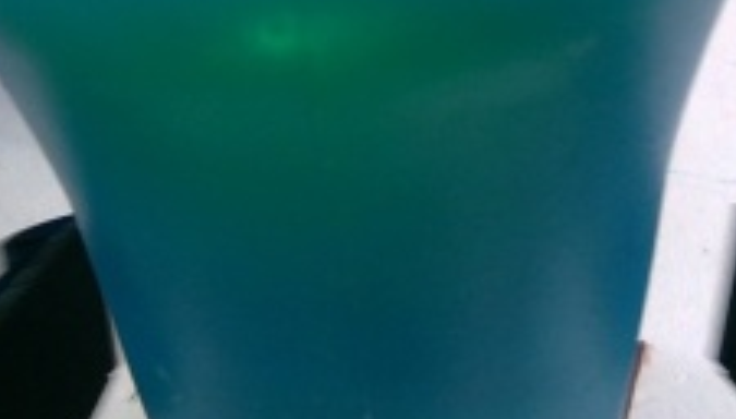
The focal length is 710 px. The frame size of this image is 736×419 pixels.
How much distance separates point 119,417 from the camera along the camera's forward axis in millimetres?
192

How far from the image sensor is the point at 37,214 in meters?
0.262

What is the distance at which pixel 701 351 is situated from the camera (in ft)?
0.646

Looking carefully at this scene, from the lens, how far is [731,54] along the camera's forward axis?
0.308 m

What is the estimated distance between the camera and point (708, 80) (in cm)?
29.4

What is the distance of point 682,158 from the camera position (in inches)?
10.20
